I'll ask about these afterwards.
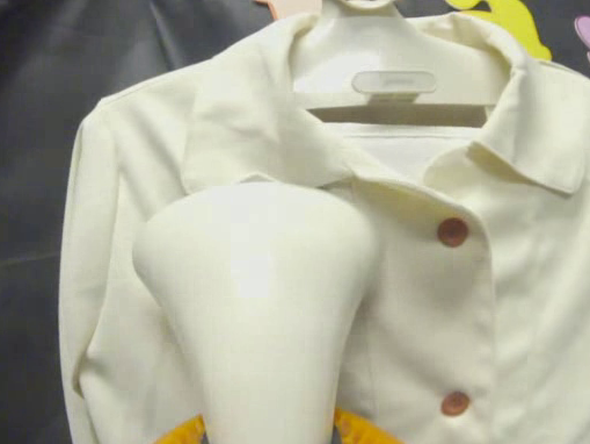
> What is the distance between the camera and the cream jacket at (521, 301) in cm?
Depth: 15.4 centimetres.
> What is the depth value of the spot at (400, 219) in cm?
15.4 centimetres, roughly.
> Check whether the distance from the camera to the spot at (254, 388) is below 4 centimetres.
no
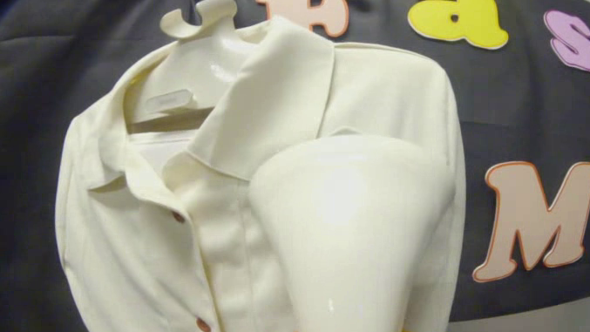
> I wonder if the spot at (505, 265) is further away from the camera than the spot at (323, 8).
no
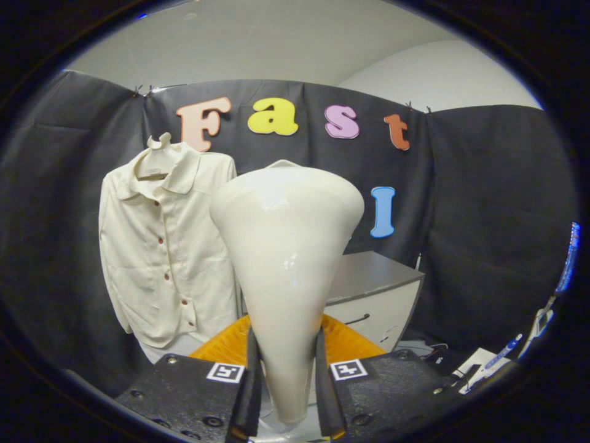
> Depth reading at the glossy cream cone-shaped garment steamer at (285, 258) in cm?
It's 9.8 centimetres away.
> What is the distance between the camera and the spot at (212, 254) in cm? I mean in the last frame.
Estimated at 41.3 centimetres.
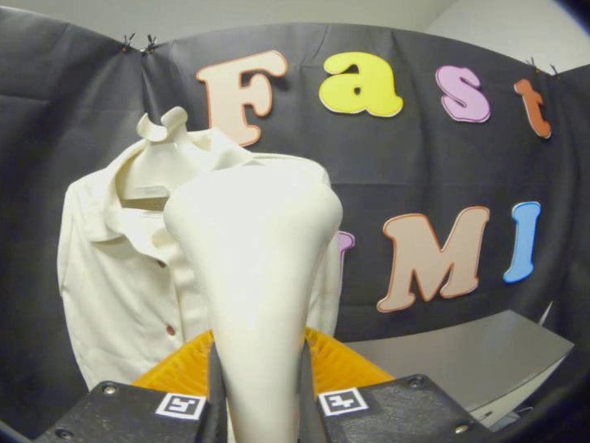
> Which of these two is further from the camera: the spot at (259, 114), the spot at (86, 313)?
The spot at (259, 114) is further.
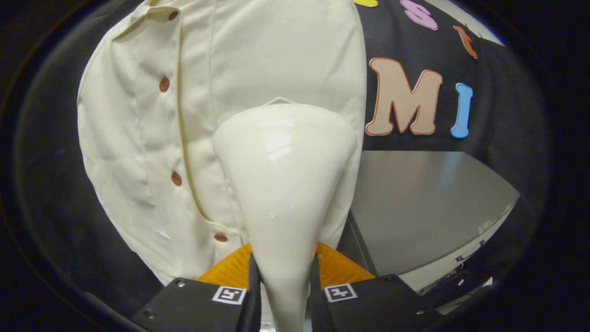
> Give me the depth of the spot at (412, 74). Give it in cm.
The camera is 42.3 centimetres from the spot at (412, 74).
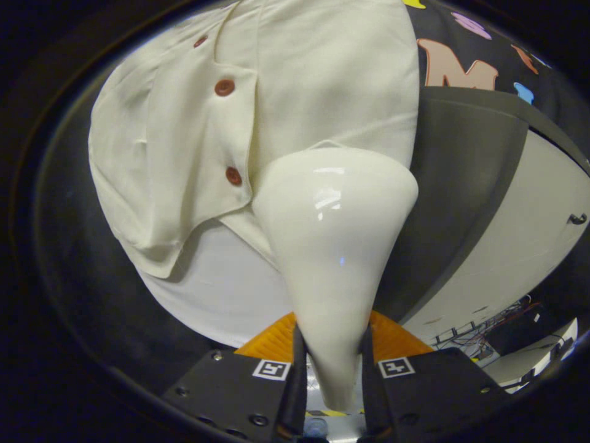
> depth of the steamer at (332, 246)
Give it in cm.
That's 9.9 centimetres.
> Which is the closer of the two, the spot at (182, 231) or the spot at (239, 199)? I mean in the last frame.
Should be the spot at (239, 199).
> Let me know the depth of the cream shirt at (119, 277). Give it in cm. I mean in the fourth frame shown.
25.6 centimetres or so.
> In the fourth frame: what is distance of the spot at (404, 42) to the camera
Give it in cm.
Its depth is about 59.9 centimetres.
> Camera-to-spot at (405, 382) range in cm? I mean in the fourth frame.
Maybe 6.8 centimetres.
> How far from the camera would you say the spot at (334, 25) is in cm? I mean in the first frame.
Its depth is about 21.2 centimetres.
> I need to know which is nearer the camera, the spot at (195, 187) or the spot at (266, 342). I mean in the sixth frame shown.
The spot at (266, 342).
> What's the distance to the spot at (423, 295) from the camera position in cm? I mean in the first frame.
It's about 15.3 centimetres away.
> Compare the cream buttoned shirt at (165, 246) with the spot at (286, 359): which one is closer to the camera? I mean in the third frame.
The spot at (286, 359) is closest.
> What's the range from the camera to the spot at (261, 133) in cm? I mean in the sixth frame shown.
Roughly 10.5 centimetres.
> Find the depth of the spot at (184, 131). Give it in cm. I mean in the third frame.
71.0 centimetres.
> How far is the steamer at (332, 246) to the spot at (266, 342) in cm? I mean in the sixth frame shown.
Close to 7.5 centimetres.
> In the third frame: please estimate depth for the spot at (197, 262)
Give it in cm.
The depth is 40.0 centimetres.
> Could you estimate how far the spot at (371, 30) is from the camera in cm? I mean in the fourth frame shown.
60.6 centimetres, roughly.
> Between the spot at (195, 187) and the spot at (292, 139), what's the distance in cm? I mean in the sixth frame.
They're about 8.0 centimetres apart.
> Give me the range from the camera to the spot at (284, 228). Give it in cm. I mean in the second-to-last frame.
Roughly 9.8 centimetres.
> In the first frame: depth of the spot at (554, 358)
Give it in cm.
Roughly 14.6 centimetres from the viewpoint.
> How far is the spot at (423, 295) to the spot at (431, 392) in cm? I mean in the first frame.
5.2 centimetres or so.
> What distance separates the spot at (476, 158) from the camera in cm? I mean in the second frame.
I'd estimate 46.6 centimetres.
